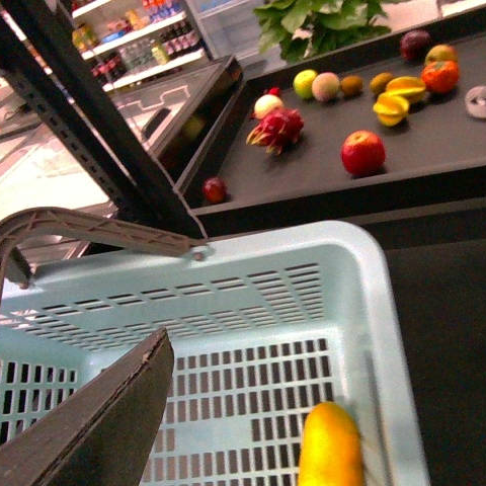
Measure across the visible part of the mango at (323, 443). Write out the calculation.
True span ≈ 5.1 cm
Edge pixels: (301, 443), (361, 443)
Span in the image = 361 − 301 = 60 px
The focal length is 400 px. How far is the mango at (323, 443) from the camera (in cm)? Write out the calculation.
Distance from the camera = focal length × true span / span in the image = 400 × 5.1 / 60 = 34.0 cm
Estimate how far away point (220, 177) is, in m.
1.103
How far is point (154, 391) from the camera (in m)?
0.089
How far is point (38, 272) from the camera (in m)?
0.312
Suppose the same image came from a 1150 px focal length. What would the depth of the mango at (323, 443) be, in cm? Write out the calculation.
Distance from the camera = focal length × true span / span in the image = 1150 × 5.1 / 60 = 97.8 cm
